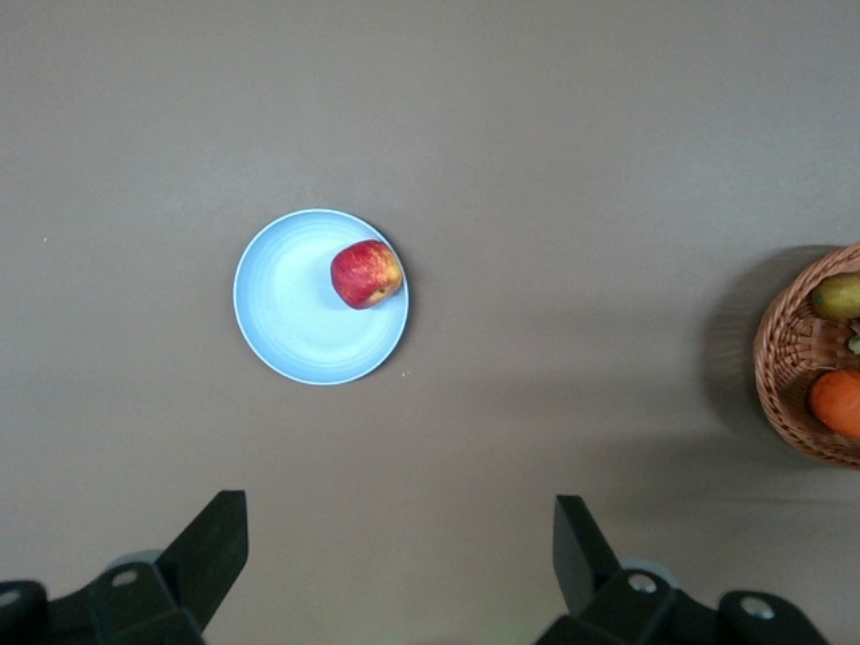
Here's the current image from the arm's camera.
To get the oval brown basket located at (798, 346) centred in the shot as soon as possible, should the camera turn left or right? right
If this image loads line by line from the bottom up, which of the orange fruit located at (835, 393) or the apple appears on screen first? the orange fruit
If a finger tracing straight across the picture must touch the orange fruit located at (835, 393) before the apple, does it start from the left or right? right
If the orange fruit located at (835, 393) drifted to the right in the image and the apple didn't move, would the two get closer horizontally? no
